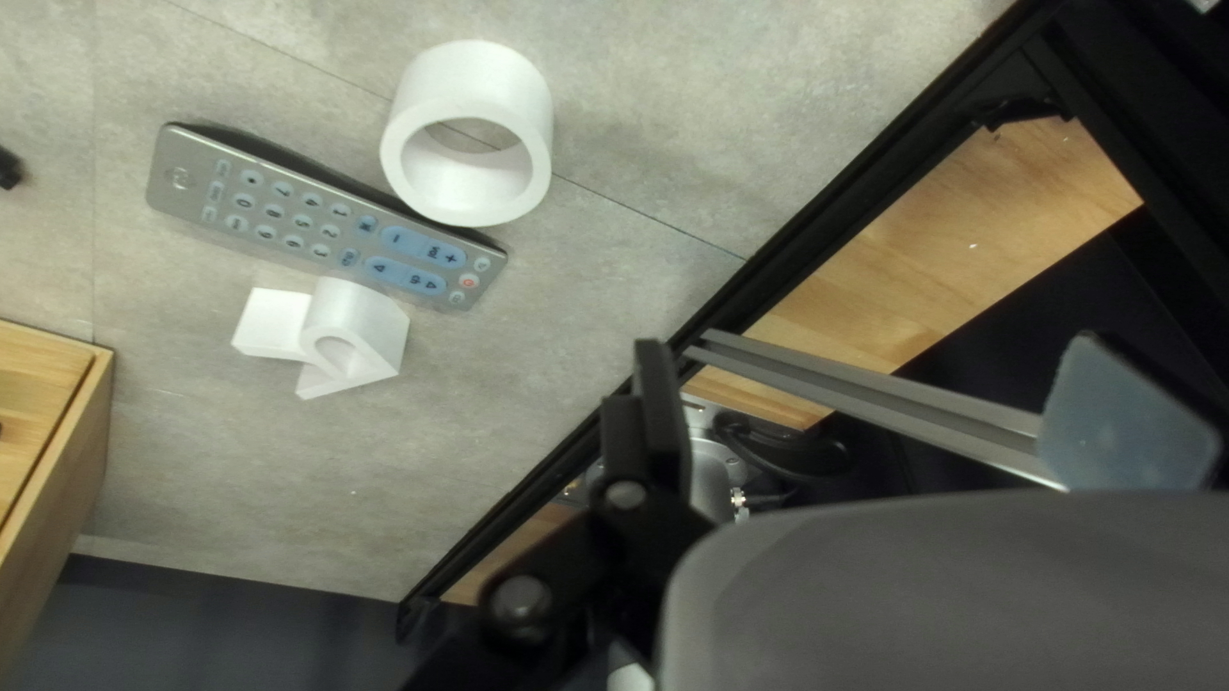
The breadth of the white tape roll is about 6.2 cm.
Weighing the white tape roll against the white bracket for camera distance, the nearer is the white tape roll.
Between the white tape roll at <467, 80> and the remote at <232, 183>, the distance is 11.6 cm.
